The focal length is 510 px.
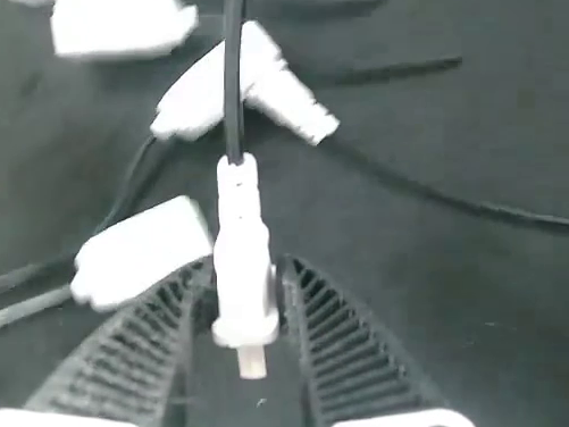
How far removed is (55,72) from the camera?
24.1 centimetres

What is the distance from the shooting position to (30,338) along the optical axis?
0.725 ft

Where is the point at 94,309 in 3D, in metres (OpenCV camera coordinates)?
(-0.081, 0.041, 0.222)

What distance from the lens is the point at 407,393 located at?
8.3 cm

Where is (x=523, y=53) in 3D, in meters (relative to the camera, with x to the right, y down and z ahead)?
(0.108, -0.073, 0.235)

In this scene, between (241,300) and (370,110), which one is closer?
(241,300)

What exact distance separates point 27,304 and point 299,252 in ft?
0.391

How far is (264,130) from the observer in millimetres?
233

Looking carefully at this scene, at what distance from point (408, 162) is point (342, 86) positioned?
0.046 meters

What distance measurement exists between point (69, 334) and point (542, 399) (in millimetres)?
195

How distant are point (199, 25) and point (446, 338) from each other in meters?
0.179

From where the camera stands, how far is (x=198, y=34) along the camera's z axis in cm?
24.2

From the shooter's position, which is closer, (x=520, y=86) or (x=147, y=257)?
(x=147, y=257)

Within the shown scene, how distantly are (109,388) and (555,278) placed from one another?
0.195 metres

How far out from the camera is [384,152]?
23.0 cm

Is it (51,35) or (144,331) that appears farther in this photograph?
(51,35)

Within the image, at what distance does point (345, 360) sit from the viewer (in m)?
0.090

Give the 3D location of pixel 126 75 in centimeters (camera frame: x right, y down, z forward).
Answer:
(-7.4, -6.5, 24.0)

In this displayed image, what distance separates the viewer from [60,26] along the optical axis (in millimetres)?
221

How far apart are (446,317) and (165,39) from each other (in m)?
0.172

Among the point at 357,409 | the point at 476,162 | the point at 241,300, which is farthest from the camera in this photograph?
the point at 476,162

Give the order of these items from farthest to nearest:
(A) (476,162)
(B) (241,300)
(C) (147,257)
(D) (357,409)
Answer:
1. (A) (476,162)
2. (C) (147,257)
3. (B) (241,300)
4. (D) (357,409)

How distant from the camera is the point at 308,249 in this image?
22.3 cm
